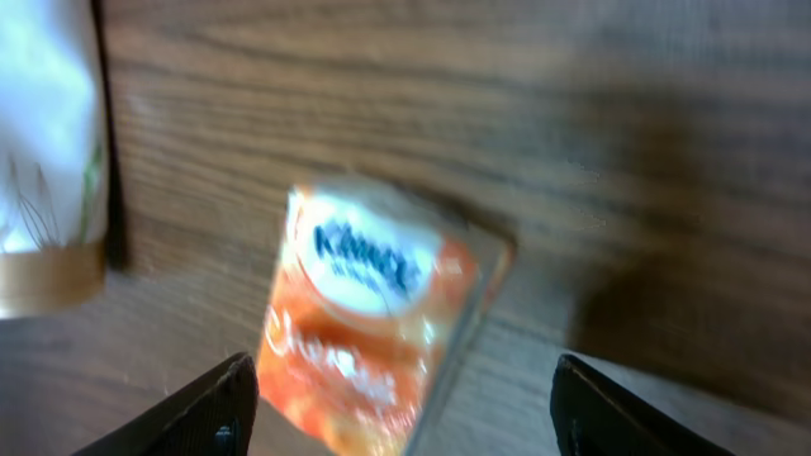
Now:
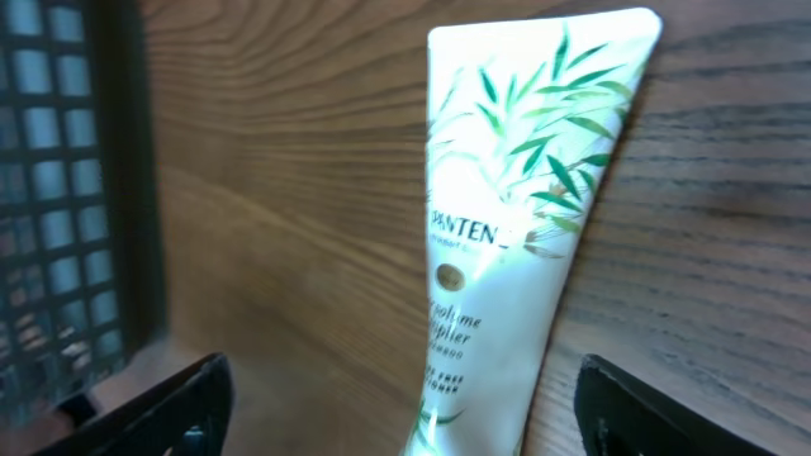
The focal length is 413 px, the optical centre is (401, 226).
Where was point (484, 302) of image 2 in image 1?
out of view
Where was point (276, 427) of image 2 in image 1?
out of view
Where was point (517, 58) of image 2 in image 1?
out of view
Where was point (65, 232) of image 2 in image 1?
out of view
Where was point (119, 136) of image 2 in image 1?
out of view
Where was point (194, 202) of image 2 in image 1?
out of view
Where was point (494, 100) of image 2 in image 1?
out of view
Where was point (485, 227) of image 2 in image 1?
out of view
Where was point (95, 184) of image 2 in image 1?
out of view
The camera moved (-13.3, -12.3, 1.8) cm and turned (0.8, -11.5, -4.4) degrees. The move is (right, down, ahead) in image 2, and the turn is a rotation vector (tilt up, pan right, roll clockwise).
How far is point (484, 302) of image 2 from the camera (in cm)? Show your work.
In image 1: out of view, so can't triangulate
Depth ≈ 13.4 cm
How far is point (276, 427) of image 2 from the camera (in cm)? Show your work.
In image 1: out of view, so can't triangulate
Depth ≈ 30.0 cm
